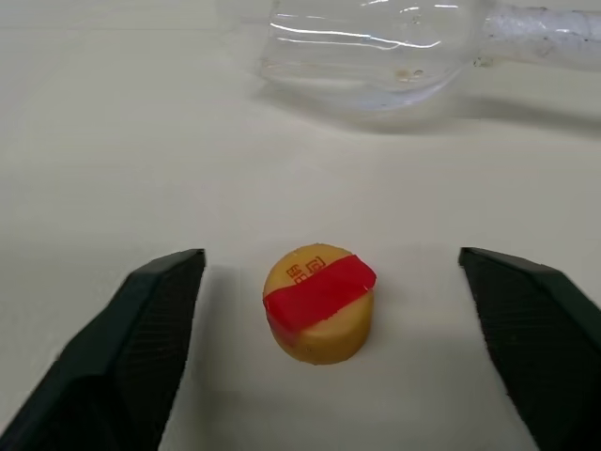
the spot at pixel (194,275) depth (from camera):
86 millimetres
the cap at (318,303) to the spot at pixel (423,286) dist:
36 millimetres
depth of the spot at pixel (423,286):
106 millimetres
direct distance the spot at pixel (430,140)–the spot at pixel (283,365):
106 millimetres
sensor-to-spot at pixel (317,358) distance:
93 millimetres
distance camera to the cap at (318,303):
88 millimetres
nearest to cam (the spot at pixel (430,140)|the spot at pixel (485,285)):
the spot at pixel (485,285)
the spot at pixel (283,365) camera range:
97 millimetres
